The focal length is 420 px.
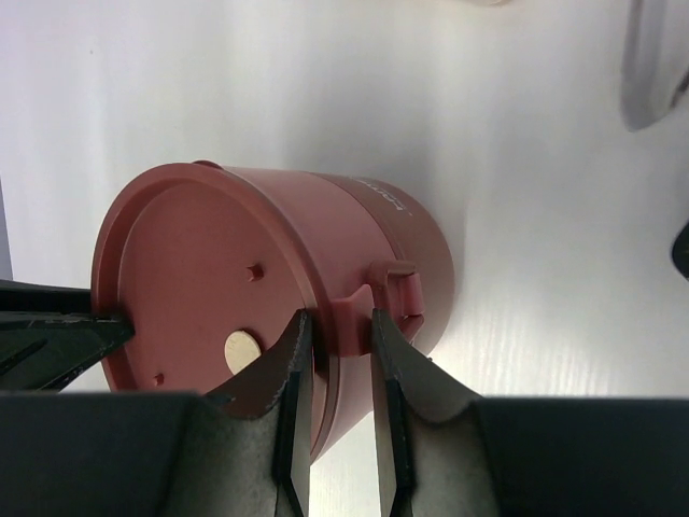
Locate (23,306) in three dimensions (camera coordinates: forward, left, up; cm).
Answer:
(20.4, 16.0, -2.1)

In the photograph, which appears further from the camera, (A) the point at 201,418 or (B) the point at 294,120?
(B) the point at 294,120

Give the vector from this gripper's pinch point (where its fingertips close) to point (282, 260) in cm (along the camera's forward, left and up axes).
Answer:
(0.3, 2.2, 2.0)

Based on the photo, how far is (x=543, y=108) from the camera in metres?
0.24

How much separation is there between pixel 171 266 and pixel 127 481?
17.1 centimetres

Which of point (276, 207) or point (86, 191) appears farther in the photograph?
point (86, 191)

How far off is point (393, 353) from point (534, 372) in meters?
0.20

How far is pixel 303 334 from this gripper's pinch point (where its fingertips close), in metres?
0.04

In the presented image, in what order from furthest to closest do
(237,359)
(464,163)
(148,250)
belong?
(464,163) → (148,250) → (237,359)

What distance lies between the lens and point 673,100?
21.1cm

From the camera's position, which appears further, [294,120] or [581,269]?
[294,120]

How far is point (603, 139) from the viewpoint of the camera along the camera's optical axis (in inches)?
9.00

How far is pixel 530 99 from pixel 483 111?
2.7 centimetres

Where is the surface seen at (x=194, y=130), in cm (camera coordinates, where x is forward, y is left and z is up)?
(38.9, 14.3, 12.3)

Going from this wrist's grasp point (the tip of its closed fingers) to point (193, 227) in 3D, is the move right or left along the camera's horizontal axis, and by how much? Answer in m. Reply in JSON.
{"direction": "left", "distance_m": 0.063}

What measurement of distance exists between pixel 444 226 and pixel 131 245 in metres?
0.19

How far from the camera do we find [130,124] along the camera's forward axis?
436mm

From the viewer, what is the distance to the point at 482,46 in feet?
0.83

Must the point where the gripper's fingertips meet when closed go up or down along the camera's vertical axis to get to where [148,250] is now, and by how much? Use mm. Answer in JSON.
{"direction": "up", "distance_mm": 25}

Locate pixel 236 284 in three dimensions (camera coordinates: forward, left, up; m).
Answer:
(0.168, 0.045, -0.009)

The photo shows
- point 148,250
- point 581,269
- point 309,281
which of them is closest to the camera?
point 309,281

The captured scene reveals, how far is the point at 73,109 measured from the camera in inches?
19.24

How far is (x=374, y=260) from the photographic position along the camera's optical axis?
164 mm

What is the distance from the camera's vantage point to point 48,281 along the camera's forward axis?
0.58 m

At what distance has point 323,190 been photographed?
0.18 metres

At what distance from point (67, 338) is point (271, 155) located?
209 mm

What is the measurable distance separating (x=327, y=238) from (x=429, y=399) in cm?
8.7
